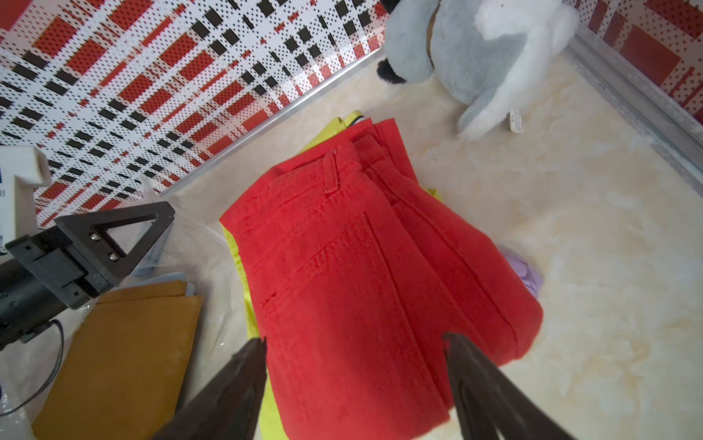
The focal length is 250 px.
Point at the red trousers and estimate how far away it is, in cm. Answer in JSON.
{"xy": [372, 272], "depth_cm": 15.4}
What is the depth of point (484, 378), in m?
0.068
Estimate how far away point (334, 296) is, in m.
0.161
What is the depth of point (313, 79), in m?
0.527
